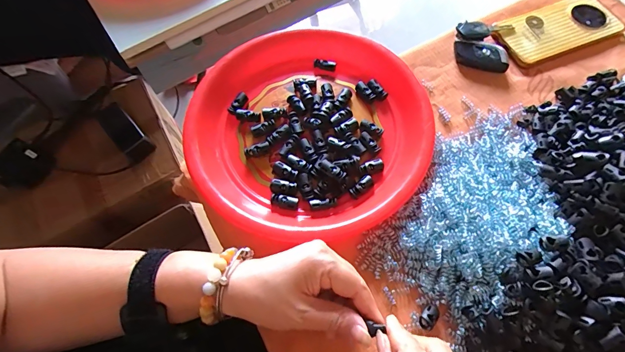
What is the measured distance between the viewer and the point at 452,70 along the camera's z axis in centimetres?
42.1

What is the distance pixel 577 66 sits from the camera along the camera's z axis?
414mm

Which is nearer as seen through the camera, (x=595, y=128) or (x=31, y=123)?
(x=595, y=128)

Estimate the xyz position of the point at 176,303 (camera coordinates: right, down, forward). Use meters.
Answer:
(-0.106, 0.100, 0.281)

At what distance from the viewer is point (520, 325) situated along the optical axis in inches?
10.78

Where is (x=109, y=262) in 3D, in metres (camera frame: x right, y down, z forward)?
(-0.163, 0.069, 0.291)

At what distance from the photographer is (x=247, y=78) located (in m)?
0.420

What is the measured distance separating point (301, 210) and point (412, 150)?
13.0cm

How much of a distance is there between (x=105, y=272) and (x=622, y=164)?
457 millimetres

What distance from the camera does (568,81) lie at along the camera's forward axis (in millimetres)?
404

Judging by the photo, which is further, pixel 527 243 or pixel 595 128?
pixel 595 128

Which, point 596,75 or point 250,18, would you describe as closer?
point 596,75

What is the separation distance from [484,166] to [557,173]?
2.54 inches

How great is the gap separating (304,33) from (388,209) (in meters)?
0.237

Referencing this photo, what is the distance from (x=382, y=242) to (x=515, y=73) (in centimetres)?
27.4

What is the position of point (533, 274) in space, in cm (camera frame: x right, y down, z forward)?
(17.8, 7.9, 27.4)

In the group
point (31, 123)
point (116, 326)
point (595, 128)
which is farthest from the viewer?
point (31, 123)

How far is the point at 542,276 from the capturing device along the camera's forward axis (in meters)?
0.269

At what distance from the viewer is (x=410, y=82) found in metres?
0.386

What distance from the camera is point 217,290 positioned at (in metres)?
0.270

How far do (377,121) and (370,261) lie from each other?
15.7 cm

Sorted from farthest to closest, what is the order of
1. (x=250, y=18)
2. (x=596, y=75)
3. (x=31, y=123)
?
(x=31, y=123) > (x=250, y=18) > (x=596, y=75)

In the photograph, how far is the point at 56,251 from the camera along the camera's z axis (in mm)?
304
